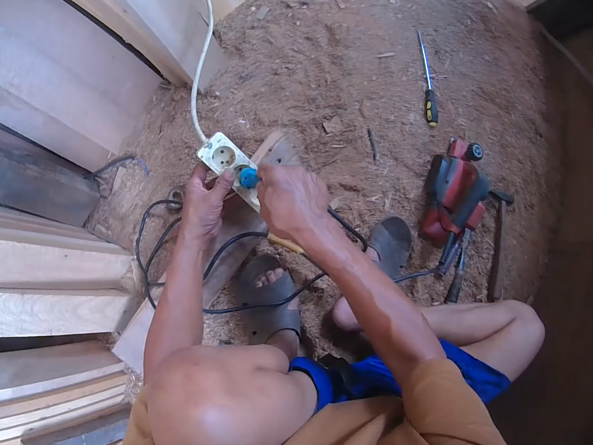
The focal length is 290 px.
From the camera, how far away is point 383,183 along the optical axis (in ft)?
2.11

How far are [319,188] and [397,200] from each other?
330 mm

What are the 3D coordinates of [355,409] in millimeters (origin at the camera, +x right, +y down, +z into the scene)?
(89, 246, 330)

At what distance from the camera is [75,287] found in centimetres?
44.3

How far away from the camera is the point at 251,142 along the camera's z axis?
1.981 feet

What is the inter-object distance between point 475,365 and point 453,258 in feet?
0.96

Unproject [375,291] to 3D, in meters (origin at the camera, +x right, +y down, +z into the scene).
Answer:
(0.097, 0.080, 0.337)

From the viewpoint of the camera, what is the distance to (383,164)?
2.140 ft

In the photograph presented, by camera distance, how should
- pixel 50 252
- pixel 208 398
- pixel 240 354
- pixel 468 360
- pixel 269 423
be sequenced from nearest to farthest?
1. pixel 208 398
2. pixel 269 423
3. pixel 240 354
4. pixel 50 252
5. pixel 468 360

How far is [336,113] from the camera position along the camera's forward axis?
631mm

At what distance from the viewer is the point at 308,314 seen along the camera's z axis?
609 mm

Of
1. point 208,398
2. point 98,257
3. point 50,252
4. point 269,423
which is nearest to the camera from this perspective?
point 208,398

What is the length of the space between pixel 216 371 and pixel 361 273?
0.657ft

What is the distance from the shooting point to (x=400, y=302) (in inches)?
13.07

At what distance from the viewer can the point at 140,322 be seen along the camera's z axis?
503 millimetres

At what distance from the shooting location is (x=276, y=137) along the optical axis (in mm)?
548

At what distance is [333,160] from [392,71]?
30.8 centimetres

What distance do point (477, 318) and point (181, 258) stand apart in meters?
0.55

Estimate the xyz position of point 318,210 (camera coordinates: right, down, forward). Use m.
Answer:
(0.028, -0.016, 0.372)

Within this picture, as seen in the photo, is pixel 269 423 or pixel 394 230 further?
pixel 394 230

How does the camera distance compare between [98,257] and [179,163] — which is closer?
[98,257]

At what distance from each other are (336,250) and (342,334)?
344 mm

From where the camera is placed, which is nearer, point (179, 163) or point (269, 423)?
point (269, 423)
